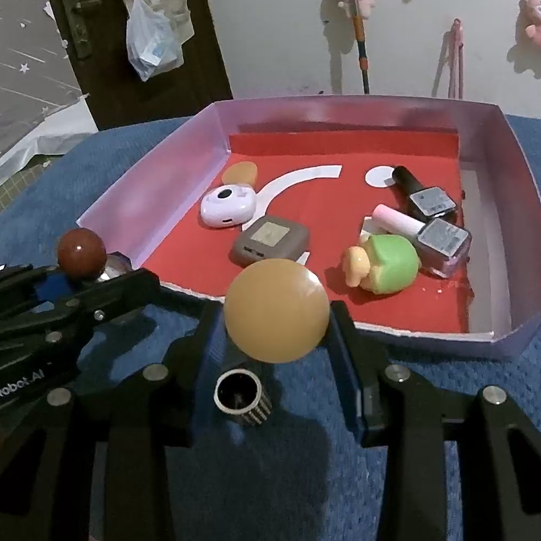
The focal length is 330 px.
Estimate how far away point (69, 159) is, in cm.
55.9
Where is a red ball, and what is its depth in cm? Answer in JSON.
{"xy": [81, 251], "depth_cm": 13.8}
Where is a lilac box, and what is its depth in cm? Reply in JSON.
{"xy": [514, 274], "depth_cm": 17.9}
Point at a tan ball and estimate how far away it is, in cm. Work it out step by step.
Pixel: (278, 310)
Opposite edges: (223, 311), (329, 311)
Apparent span = 329 - 223 = 106 px
True span ≈ 3.7 cm
Distance from the camera = focal length * true span / apparent span = 330 * 3.7 / 106 = 11.5 cm
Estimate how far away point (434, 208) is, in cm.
22.9
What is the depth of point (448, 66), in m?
1.094
